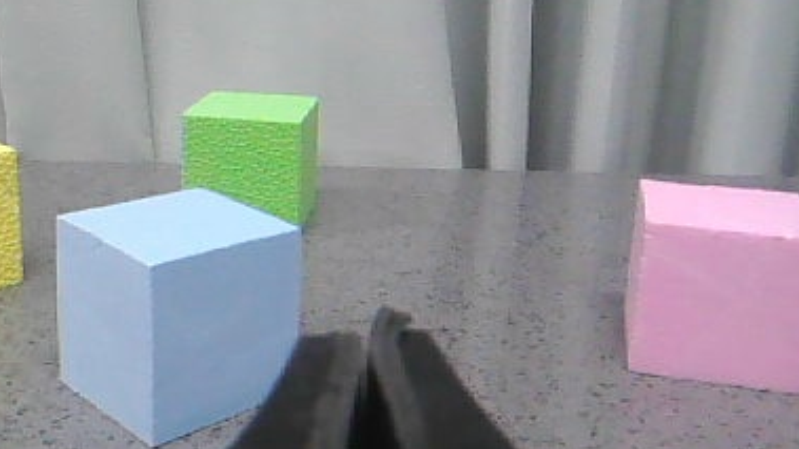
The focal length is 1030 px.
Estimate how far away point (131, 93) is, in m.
0.634
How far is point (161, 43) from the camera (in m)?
0.638
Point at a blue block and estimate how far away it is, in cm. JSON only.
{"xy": [180, 285], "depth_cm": 31.9}
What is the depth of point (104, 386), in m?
0.343
